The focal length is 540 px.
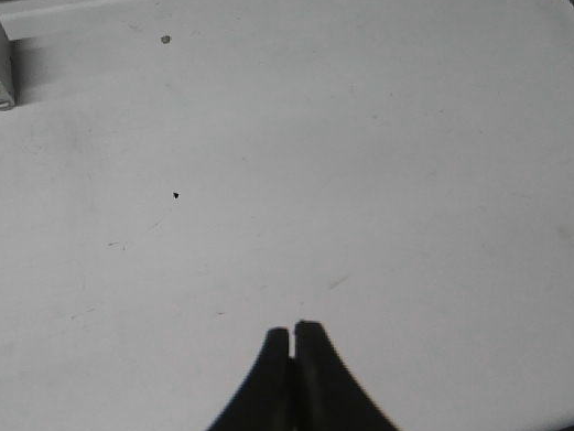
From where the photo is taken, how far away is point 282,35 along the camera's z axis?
0.50 metres

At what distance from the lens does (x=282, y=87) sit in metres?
0.47

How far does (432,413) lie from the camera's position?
0.33 meters

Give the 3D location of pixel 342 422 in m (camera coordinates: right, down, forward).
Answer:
(0.008, 0.029, 0.076)

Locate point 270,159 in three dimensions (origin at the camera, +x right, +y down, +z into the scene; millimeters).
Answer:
(-13, -44, 428)

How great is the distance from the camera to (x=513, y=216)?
403mm

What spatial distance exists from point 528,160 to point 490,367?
175 mm

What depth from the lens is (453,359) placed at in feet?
1.14

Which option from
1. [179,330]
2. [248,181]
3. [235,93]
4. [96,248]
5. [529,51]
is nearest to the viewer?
[179,330]

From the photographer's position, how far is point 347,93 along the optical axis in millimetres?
465

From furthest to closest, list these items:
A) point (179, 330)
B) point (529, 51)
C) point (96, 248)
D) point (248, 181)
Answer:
point (529, 51)
point (248, 181)
point (96, 248)
point (179, 330)

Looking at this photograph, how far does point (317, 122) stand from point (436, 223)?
12.8cm

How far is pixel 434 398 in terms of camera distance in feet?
1.10

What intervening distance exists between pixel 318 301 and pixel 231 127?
165 millimetres

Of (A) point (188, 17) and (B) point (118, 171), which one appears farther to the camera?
(A) point (188, 17)

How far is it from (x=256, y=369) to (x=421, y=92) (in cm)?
41.4

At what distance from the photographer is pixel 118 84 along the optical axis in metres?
0.46

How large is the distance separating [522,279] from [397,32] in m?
0.26

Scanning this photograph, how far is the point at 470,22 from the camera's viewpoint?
1.679ft

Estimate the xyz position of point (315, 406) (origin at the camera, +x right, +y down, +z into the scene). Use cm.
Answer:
(0.4, 2.9, 8.2)

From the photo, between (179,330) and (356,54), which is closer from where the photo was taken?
(179,330)

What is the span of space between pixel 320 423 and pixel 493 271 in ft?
1.09

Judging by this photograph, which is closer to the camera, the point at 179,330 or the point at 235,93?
the point at 179,330
